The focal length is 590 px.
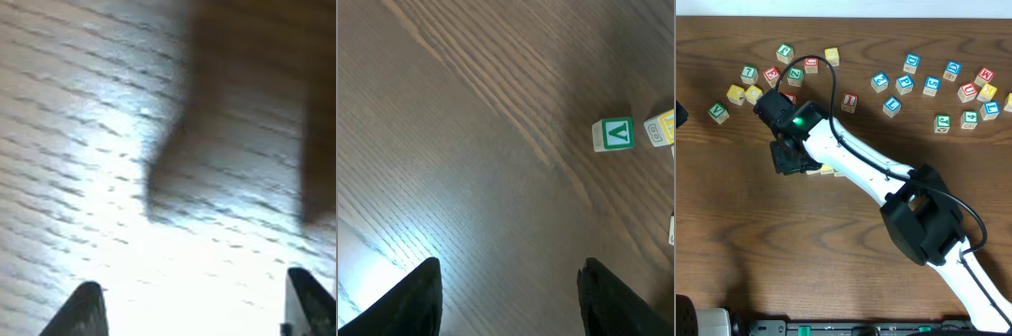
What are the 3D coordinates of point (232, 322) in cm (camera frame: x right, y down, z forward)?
(1.3, 3.1, 12.0)

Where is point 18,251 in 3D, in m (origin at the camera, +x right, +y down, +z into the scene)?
(-0.031, 0.017, 0.124)

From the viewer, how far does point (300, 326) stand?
0.282ft

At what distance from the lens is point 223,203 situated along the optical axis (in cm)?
11.0

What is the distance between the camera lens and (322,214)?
10.7 centimetres

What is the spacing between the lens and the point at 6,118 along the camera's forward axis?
4.41 inches

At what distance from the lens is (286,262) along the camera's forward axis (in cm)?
11.3

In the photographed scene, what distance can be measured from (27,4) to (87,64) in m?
0.015

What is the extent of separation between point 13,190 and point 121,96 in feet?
0.101

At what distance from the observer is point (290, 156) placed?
104 mm

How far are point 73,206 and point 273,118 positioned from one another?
43 millimetres

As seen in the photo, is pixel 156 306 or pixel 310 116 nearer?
pixel 310 116

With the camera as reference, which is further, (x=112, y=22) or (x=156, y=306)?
(x=156, y=306)

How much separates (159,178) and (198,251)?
1.7 centimetres

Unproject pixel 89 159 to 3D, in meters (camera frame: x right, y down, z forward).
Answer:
(-0.015, -0.002, 0.112)

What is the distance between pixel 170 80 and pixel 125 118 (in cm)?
1.1

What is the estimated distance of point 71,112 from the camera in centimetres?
10.9

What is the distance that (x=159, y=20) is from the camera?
99mm

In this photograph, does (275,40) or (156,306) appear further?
(156,306)

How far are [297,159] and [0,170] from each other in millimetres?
57

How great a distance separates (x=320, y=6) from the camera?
0.093 metres
